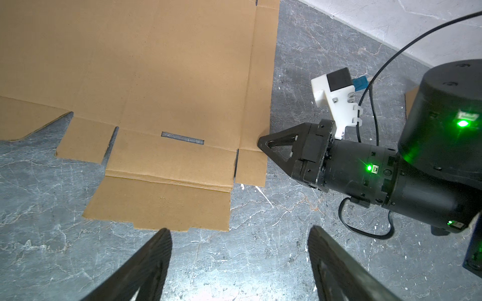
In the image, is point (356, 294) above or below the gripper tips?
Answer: below
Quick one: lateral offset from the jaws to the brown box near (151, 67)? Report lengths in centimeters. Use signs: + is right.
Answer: -13
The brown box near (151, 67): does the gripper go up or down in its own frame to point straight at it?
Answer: up
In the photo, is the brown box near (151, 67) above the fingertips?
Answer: yes
